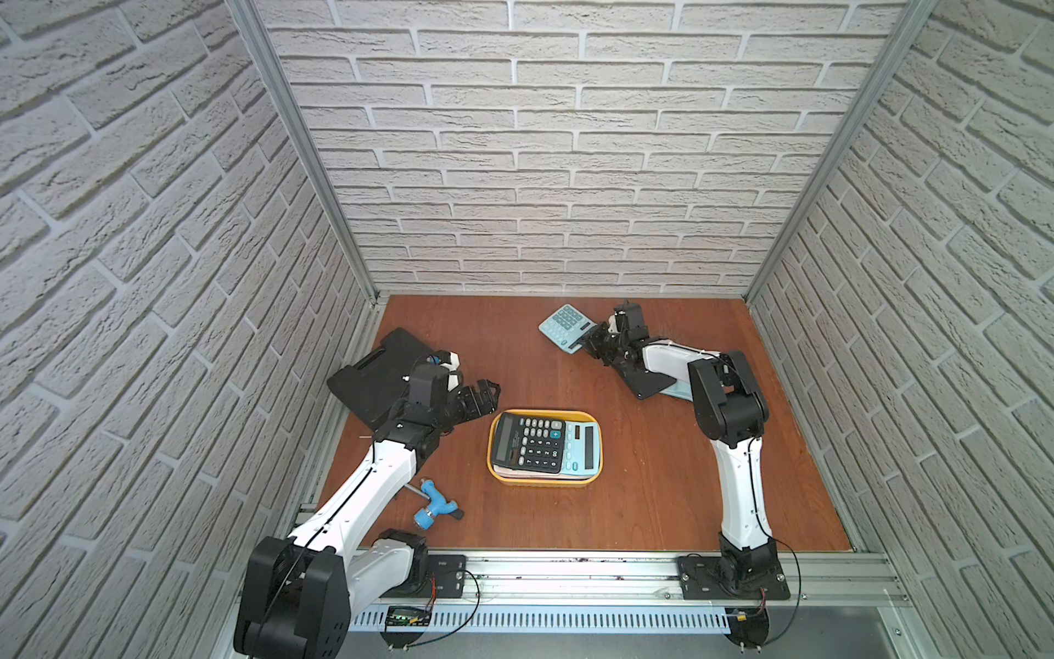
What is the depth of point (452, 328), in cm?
114.2
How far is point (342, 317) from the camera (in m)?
1.104
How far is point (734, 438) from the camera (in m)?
0.608
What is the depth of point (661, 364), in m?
0.768
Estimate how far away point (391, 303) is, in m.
1.219
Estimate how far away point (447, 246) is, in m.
1.135
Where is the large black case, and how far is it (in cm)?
(368, 385), 96.5 cm
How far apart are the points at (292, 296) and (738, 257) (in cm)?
116.8
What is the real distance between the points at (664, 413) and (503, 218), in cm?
65.2
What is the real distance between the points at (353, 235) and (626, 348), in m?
0.800
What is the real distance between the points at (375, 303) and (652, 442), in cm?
90.4
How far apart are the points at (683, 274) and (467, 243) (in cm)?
65.7
